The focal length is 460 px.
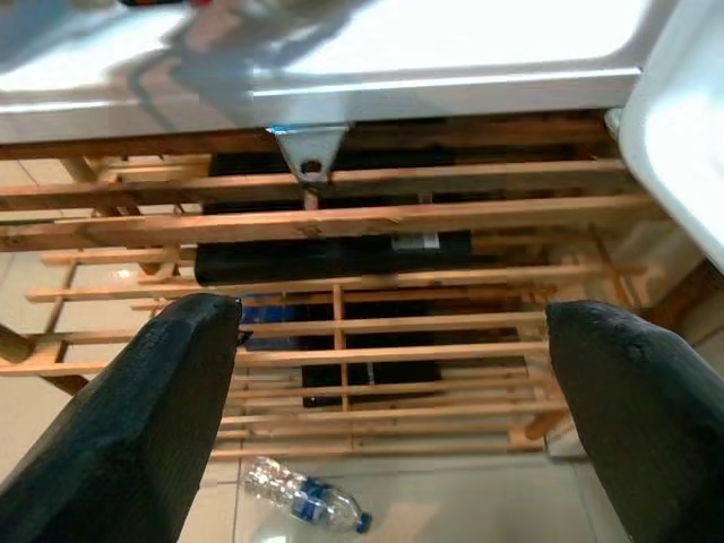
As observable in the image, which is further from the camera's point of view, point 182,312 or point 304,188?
point 304,188

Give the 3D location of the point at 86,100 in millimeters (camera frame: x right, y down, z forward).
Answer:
(-153, -92, 249)

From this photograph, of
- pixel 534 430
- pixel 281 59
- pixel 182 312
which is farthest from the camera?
pixel 534 430

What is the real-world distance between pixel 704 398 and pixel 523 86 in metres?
0.23

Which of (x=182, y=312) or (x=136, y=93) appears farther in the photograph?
(x=136, y=93)

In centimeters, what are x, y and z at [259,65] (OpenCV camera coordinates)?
(-5.6, -10.8, 24.3)

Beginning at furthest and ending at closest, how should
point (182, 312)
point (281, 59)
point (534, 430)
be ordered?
point (534, 430)
point (281, 59)
point (182, 312)

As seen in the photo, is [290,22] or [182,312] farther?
[290,22]

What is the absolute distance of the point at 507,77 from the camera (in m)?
0.25

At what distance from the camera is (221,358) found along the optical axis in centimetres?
8.8

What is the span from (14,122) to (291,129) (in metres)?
0.16

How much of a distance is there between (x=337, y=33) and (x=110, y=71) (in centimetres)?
12.4

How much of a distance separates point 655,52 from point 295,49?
16.9 centimetres

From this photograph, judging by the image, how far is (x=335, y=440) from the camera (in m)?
0.81

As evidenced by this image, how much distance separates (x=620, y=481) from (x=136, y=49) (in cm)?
28.2

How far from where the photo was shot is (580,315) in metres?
0.09

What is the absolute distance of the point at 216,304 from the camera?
0.09 meters

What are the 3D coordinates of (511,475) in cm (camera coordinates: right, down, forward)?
(26.3, 37.3, 81.5)

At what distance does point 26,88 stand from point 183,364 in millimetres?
256

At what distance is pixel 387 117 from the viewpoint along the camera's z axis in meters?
0.26

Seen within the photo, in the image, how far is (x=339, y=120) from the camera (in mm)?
261

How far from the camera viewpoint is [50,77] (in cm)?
24.3

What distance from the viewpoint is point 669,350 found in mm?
70
